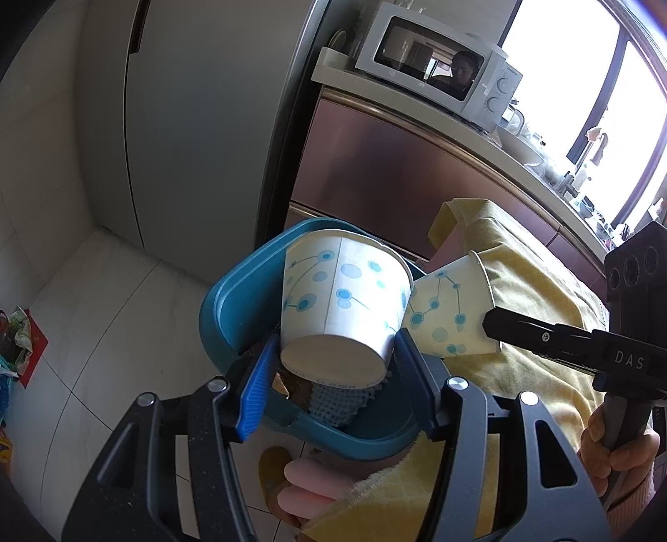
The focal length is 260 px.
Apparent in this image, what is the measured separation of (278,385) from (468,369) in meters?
0.201

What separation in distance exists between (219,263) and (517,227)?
786 mm

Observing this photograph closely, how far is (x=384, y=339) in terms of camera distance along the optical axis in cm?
11.0

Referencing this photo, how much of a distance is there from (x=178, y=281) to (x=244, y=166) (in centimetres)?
57.0

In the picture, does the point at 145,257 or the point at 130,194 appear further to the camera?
the point at 145,257

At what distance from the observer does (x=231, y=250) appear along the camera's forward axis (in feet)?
2.317

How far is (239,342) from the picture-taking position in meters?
0.257

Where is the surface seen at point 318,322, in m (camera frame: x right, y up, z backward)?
(-0.007, -0.022, -0.105)

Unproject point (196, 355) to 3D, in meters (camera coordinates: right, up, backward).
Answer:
(-0.441, -0.270, -0.696)

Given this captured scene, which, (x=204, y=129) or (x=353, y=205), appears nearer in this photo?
(x=204, y=129)

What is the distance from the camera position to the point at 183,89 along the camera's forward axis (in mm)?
391

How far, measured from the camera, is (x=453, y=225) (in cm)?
43.4

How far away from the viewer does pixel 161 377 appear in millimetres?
607

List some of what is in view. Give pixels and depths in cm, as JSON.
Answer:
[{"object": "brown cabinet", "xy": [396, 179], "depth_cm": 55.9}, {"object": "microwave", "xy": [442, 71], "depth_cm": 49.2}, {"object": "yellow cloth", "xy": [533, 292], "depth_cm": 22.9}, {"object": "grey fridge", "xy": [200, 125], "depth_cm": 45.4}, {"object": "blue trash bin", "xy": [233, 308], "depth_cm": 20.6}]

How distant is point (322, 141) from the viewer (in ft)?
1.756

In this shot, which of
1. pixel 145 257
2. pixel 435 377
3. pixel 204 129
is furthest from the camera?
pixel 145 257

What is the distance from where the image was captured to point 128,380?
549 millimetres

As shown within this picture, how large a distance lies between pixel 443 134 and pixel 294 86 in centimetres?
32.7
